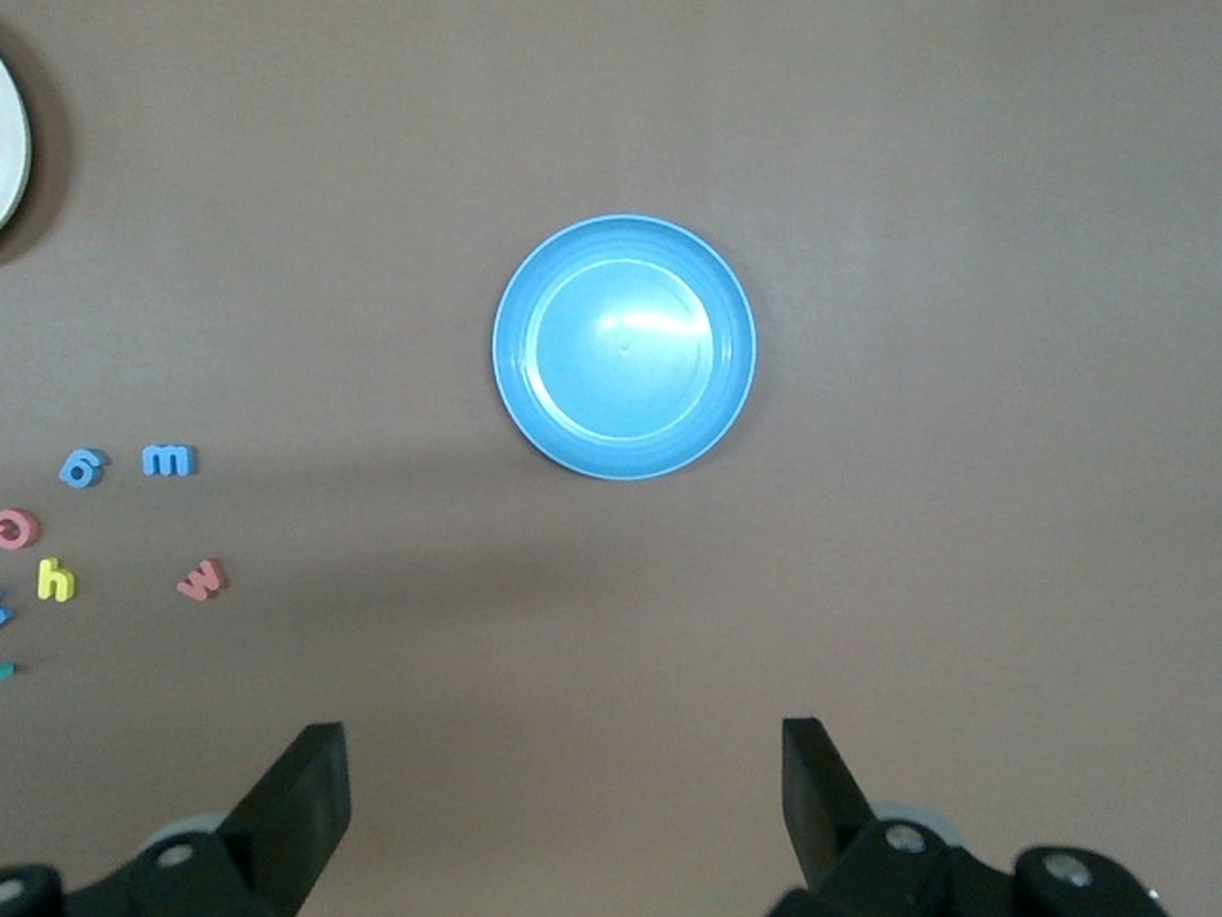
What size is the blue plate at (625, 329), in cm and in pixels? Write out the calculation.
True size ≈ 19.6 cm
Opposite edges: (624, 216), (624, 478)
Apparent size = 478 - 216 = 262 px
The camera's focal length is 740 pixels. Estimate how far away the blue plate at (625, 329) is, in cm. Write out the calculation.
Depth = focal length · true size / apparent size = 740 · 19.6 / 262 = 55.4 cm
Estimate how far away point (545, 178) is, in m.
0.562
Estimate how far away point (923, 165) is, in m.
0.556
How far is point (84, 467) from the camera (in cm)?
58.7
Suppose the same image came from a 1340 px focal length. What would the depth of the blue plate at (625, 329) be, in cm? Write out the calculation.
Depth = focal length · true size / apparent size = 1340 · 19.6 / 262 = 100.2 cm
